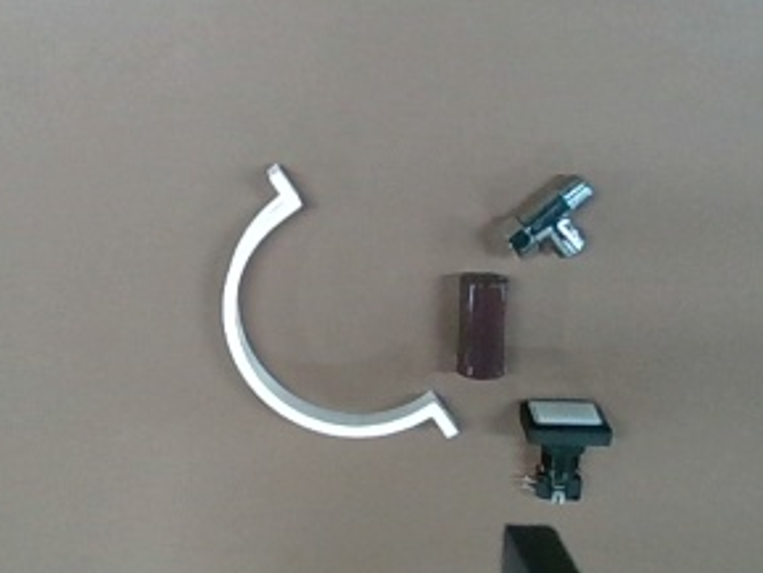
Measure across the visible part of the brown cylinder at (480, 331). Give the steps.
Actual size ≈ 6.5 cm
Endpoints: (478, 379), (484, 273)
Apparent size = √((484 − 478)² + (379 − 273)²) = 106 px
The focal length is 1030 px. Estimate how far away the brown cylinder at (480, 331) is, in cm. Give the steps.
Depth = focal length × actual size / apparent size = 1030 × 6.5 / 106 = 63.2 cm
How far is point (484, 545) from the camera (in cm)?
66.5
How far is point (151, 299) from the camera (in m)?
0.651
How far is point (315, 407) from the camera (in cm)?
65.5
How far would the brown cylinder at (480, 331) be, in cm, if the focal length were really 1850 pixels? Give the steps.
Depth = focal length × actual size / apparent size = 1850 × 6.5 / 106 = 113.4 cm
